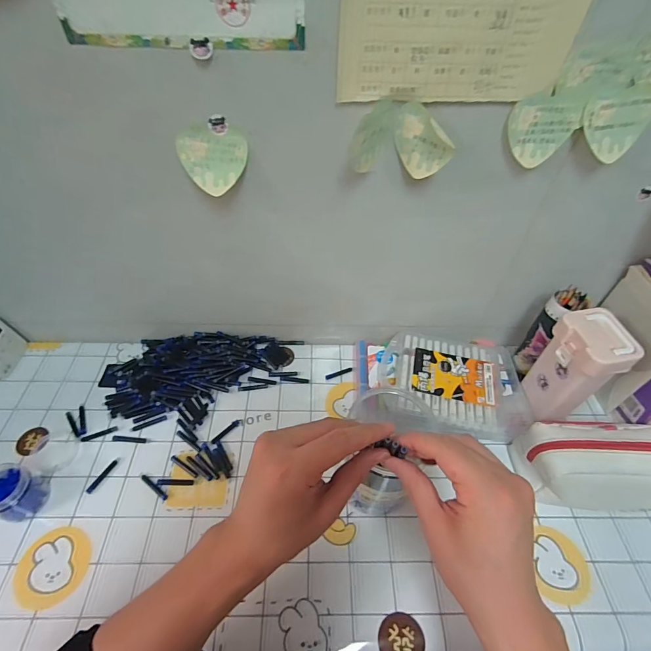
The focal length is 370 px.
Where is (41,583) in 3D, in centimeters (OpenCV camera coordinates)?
(-31.0, 28.1, 40.7)

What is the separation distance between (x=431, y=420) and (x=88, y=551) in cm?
44.9

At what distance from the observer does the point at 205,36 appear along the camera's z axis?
0.327 meters

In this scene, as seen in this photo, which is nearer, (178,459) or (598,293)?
(178,459)

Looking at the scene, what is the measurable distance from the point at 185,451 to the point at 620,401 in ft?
2.125

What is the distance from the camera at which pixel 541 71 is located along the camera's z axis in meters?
0.352

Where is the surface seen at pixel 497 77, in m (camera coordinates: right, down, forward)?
(0.163, -0.234, 0.353)

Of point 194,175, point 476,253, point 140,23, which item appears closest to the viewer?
point 140,23

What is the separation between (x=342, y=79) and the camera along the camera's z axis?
35.0 cm

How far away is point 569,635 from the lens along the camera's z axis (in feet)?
1.361

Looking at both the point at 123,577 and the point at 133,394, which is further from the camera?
the point at 133,394

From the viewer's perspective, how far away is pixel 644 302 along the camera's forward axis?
1.683 feet

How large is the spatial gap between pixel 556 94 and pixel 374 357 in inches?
15.54

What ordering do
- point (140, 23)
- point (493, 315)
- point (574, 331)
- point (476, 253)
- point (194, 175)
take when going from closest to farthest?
point (140, 23)
point (194, 175)
point (574, 331)
point (476, 253)
point (493, 315)

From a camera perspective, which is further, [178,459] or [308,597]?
[178,459]

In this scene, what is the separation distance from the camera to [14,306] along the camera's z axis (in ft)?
1.929

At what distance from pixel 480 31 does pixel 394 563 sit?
553 mm

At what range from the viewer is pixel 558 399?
0.523 meters

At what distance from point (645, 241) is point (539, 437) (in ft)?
0.995

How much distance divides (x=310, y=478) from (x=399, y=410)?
28.9cm

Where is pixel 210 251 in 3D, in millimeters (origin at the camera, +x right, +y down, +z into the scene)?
(-186, -120, 606)

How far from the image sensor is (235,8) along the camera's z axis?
315mm

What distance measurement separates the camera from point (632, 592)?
17.29 inches
